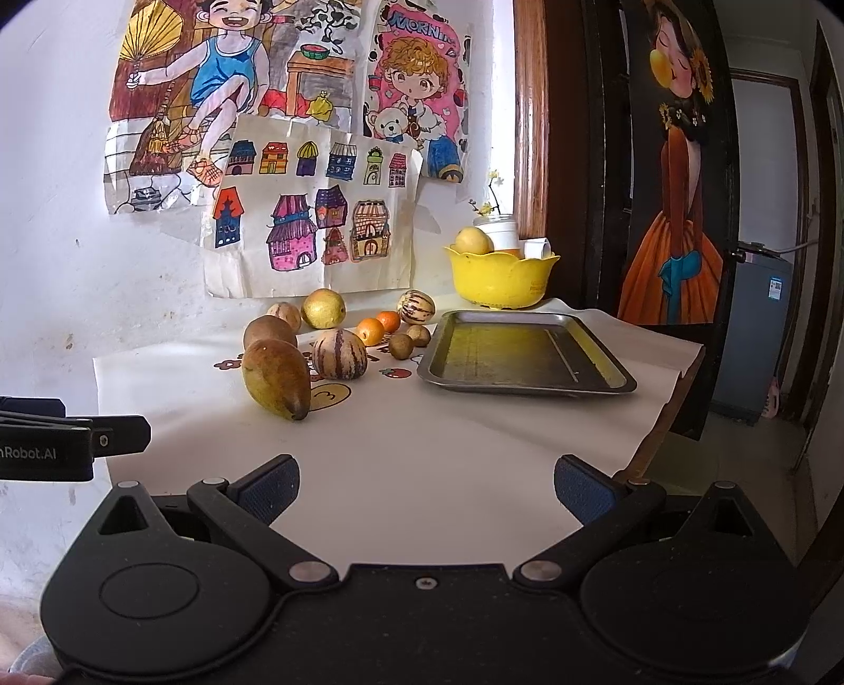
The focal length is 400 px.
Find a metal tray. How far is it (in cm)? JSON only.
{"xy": [517, 353], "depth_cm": 44.8}
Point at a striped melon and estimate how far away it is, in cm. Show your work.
Position in the image: (338, 350)
Edges: (312, 354), (366, 354)
Size in pixels = 366 - 312 = 54 px
True size ≈ 5.0 cm
Depth = focal length × true size / size in pixels = 400 × 5.0 / 54 = 37.0 cm
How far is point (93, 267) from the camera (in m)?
0.338
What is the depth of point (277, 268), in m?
0.518
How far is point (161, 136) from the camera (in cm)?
34.6
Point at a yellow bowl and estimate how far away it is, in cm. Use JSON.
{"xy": [496, 279], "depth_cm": 63.2}
